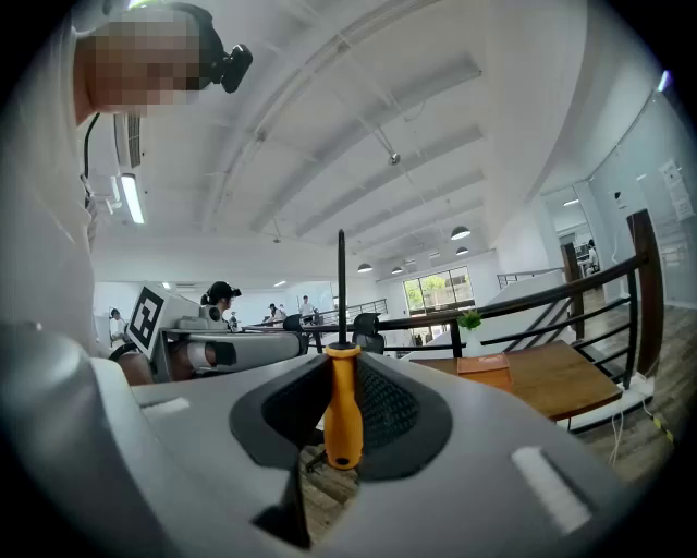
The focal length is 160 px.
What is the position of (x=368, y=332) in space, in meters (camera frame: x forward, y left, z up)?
(1.228, -0.195, -0.448)

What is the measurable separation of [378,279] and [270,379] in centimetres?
742.0

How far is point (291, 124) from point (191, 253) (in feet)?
13.905

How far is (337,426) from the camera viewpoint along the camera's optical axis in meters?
0.099

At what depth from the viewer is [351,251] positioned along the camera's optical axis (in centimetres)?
673.5

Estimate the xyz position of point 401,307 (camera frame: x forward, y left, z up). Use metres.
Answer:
(7.018, -2.566, -1.456)

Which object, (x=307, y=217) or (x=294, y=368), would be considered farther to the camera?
(x=307, y=217)

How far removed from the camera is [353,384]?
0.338 feet

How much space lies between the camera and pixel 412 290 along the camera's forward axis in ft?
22.826

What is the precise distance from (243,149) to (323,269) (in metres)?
4.815

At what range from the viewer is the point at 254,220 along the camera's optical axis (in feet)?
13.548

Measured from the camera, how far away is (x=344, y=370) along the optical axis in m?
0.104

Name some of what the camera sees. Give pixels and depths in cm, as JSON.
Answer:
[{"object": "orange screwdriver", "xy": [343, 408], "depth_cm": 10.0}]

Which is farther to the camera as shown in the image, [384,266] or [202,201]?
[384,266]

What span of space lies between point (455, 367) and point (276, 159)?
11.926 ft

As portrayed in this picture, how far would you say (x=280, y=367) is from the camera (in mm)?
79

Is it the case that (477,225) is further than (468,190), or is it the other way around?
(477,225)

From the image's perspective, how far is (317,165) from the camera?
2.813 meters
